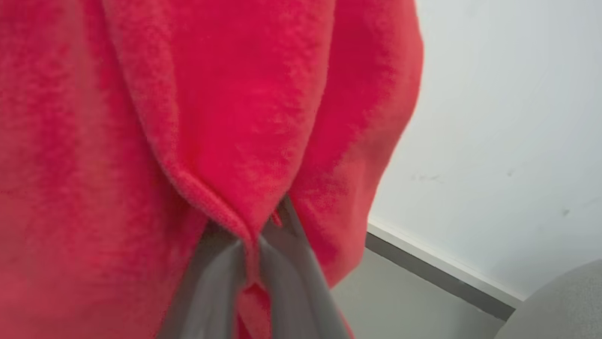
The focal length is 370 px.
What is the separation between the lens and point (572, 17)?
44.6 cm

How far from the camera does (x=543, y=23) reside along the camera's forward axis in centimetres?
46.4

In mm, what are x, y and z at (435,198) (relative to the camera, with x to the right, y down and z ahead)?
(227, 49, 641)

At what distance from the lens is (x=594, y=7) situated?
43.2cm

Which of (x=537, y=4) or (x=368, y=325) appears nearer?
(x=537, y=4)

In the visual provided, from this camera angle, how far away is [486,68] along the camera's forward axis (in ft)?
1.696

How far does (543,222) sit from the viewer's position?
1.859 ft

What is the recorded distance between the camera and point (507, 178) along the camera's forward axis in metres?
0.565

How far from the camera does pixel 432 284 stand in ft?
2.400

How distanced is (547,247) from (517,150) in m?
0.164

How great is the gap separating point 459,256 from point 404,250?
0.098m

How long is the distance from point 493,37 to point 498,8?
35 mm

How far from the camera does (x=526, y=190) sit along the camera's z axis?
1.834 ft

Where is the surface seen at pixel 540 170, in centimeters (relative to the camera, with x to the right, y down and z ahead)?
(33.7, 0.1, 53.8)

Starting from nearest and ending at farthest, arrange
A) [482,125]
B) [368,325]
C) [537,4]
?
[537,4] → [482,125] → [368,325]

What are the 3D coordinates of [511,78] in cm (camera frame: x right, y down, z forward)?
(28.0, -12.2, 50.7)

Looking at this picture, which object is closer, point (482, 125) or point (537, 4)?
point (537, 4)

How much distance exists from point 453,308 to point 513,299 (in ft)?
0.332

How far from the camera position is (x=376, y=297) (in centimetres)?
69.1

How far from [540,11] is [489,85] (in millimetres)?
105

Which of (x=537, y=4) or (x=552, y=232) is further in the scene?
(x=552, y=232)

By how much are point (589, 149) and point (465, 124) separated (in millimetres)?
154

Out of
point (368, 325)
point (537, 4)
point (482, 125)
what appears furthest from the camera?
point (368, 325)
